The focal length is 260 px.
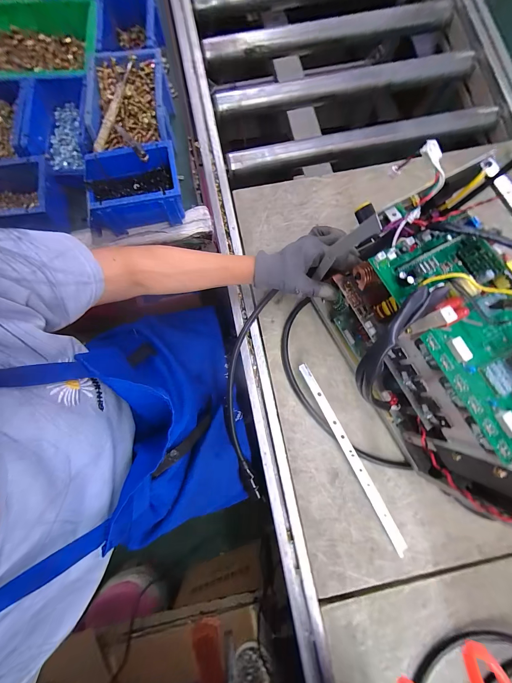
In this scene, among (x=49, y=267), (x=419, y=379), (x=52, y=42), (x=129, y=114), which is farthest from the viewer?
(x=52, y=42)

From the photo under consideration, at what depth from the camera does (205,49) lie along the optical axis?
0.585 metres

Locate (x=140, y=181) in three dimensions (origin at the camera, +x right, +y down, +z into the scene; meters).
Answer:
(-0.197, -0.272, 0.442)

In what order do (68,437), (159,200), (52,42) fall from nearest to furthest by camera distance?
(68,437), (159,200), (52,42)

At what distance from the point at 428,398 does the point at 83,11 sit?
88.3 cm

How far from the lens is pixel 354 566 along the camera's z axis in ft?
1.284

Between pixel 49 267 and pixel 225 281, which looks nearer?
pixel 49 267

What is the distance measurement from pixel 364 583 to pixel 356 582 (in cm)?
1.2

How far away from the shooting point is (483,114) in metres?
0.556

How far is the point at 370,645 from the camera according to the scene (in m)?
0.376

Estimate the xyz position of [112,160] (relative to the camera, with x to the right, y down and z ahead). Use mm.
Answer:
(-230, -291, 415)

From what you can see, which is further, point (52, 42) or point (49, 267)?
point (52, 42)

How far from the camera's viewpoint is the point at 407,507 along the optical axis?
405 mm

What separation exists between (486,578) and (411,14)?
114.8 centimetres

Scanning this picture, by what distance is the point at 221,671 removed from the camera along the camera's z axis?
67.3 centimetres

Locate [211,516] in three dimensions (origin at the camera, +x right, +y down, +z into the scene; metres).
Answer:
(-0.192, 0.753, 1.112)

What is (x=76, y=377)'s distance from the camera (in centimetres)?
25.1

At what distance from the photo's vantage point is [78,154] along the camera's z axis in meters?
0.463

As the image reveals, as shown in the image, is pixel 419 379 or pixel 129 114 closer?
pixel 419 379

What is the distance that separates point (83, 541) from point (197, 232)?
1.409ft

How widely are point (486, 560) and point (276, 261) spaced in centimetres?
55.6

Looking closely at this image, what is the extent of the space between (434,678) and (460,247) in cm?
57.6

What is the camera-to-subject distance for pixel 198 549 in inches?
40.66
